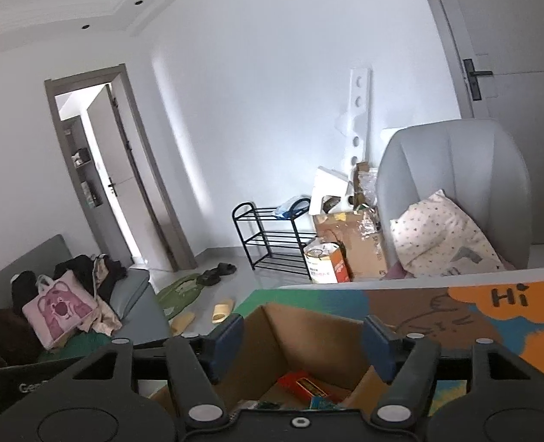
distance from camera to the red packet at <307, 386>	0.3 meters
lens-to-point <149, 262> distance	3.4 meters
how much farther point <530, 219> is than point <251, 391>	0.3 meters
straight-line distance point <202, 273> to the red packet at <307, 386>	2.5 meters
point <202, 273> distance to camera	2.7 meters
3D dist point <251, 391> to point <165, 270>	3.1 meters
